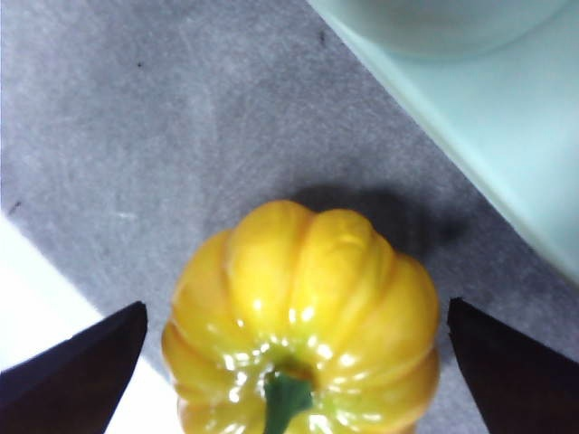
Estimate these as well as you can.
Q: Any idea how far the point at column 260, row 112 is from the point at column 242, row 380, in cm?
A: 8.4 cm
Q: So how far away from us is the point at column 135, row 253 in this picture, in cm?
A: 16.1 cm
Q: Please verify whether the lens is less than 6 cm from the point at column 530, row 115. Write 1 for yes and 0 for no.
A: 0
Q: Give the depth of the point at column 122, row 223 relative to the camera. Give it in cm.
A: 15.9 cm
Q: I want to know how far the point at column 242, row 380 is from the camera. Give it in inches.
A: 4.1 in
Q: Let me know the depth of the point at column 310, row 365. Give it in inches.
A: 3.9 in
